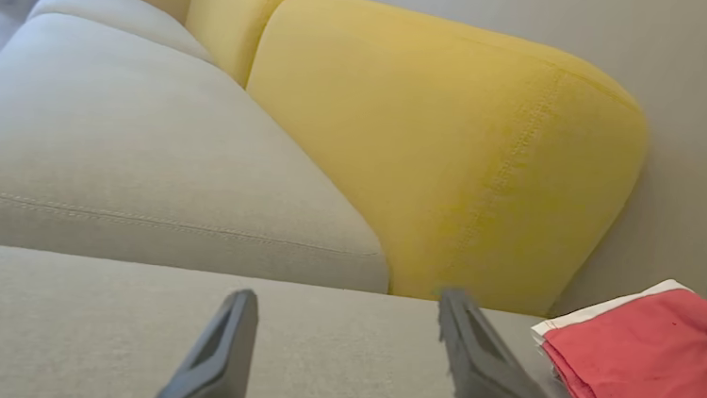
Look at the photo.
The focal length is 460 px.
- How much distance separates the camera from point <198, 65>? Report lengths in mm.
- 1320 mm
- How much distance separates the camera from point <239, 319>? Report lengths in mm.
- 91 mm
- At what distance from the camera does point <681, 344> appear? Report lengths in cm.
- 34.5 cm
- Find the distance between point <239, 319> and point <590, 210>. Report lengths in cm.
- 72.7 cm
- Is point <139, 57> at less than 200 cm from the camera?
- yes
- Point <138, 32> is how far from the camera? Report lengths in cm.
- 145.5 cm
